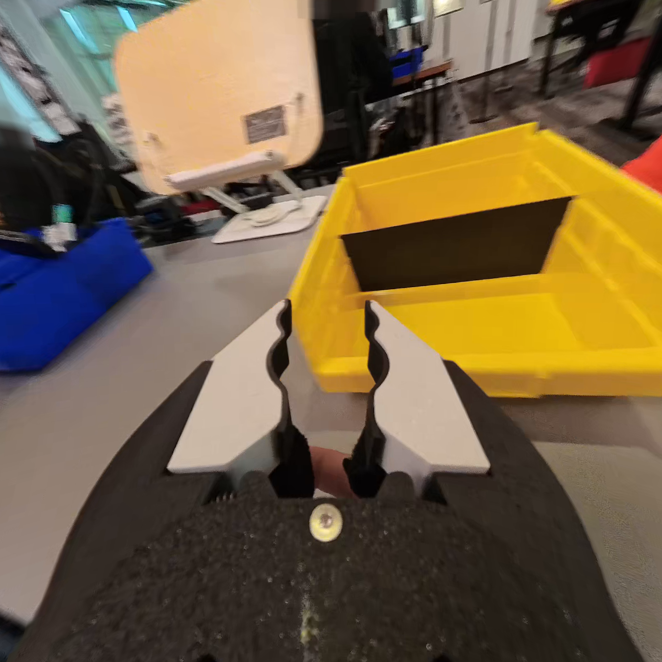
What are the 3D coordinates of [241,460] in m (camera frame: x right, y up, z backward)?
(-0.021, -0.030, -0.064)

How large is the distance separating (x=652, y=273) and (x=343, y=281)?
0.674 ft

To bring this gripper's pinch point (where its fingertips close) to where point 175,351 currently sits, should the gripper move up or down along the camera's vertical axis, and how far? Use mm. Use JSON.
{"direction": "down", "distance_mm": 41}

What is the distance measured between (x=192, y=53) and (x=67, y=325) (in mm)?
456

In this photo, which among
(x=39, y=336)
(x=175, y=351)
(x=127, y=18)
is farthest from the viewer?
(x=127, y=18)

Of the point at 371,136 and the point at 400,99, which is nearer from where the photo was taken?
the point at 371,136

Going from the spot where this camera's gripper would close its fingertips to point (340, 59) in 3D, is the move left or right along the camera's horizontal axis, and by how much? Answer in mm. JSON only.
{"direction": "right", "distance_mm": 47}

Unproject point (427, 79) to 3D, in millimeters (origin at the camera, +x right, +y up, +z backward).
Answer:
(590, 1531, -1693)

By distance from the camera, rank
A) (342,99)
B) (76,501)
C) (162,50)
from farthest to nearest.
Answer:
(342,99)
(162,50)
(76,501)

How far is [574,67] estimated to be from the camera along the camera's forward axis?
3211 mm

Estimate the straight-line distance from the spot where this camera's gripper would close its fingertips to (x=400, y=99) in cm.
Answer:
275.0

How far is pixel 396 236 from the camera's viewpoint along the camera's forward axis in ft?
0.88

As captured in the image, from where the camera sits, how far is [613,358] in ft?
0.48

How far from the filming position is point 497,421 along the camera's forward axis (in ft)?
0.24

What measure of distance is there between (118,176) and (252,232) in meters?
1.18

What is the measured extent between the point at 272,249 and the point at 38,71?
34.89 inches

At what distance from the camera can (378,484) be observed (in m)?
0.17

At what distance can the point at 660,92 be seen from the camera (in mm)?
2338

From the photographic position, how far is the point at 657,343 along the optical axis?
15.1 cm

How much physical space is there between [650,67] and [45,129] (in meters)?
6.25

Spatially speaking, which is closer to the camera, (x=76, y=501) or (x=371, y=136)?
(x=76, y=501)

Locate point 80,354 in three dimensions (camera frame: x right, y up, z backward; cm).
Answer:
(-36.6, -3.4, -40.6)

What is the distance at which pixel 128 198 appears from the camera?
128.9 cm

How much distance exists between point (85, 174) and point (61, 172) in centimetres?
11.7

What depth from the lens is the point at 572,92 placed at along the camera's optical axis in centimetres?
295.7

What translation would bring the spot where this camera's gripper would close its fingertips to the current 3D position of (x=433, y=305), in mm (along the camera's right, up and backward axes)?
(106, 11, -133)

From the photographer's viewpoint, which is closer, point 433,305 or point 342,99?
point 433,305
